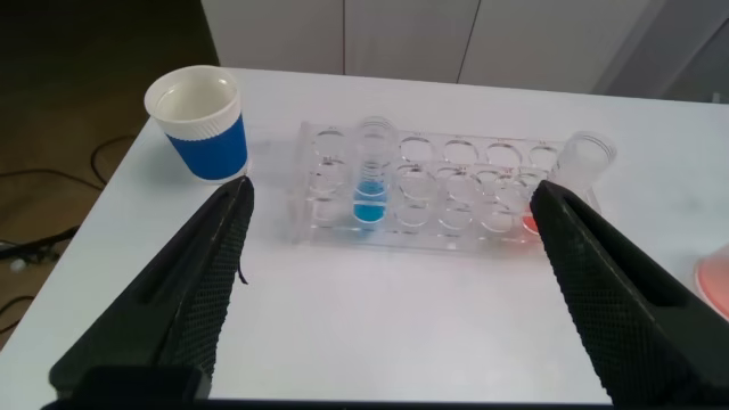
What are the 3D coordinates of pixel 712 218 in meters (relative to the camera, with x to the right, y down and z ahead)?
(0.348, 0.014, 0.357)

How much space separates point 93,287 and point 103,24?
2265 mm

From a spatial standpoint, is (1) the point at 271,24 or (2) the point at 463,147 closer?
(2) the point at 463,147

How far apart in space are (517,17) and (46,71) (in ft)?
6.715

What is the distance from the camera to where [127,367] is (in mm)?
62

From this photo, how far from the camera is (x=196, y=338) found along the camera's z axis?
0.080 m

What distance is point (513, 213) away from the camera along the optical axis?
0.992ft

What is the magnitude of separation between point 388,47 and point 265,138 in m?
0.934

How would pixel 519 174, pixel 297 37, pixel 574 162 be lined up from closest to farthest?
pixel 574 162 → pixel 519 174 → pixel 297 37

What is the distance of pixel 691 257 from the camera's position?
33.1 centimetres

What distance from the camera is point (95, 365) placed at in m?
0.062

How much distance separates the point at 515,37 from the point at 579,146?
93.6 cm

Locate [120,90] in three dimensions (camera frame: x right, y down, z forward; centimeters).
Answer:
(-107.6, -51.2, 165.2)

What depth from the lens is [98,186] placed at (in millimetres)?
1336

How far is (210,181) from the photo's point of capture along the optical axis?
362 mm

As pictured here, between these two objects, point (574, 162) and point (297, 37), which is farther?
point (297, 37)

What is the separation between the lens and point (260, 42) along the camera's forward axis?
1087mm

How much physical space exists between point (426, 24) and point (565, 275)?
1181 millimetres

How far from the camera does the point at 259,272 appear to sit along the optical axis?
1.024 feet

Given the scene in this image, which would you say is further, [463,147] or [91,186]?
[91,186]

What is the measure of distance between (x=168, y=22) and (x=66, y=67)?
1.797 ft

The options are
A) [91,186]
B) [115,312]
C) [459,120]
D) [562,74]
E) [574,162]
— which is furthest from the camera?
[91,186]

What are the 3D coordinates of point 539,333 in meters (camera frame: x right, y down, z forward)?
(0.143, 0.102, 0.288)
